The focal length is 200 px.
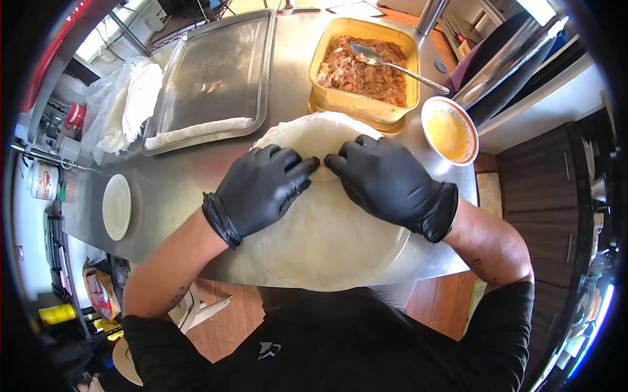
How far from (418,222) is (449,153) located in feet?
0.577

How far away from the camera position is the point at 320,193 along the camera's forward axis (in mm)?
275

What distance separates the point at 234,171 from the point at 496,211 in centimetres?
167.6

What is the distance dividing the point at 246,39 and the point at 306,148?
12.92 inches

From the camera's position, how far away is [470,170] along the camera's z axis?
11.47 inches

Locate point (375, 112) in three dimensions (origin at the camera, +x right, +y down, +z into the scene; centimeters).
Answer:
(8.7, -12.6, 26.5)

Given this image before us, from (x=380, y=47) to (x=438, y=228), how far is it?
0.312 metres

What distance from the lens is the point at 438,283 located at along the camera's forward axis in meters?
1.032

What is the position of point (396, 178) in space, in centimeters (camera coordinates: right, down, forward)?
(8.1, -2.0, 19.1)

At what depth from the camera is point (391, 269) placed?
438 millimetres

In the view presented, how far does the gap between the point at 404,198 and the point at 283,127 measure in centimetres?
18.3

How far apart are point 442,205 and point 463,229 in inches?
1.68

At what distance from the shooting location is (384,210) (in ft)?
0.656

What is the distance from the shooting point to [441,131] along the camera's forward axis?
284mm

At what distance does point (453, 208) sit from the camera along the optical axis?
175 mm

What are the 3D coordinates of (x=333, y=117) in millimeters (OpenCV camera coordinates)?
(25, -117, 271)

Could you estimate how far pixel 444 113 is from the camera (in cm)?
28.2

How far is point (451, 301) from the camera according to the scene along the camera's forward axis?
1051mm
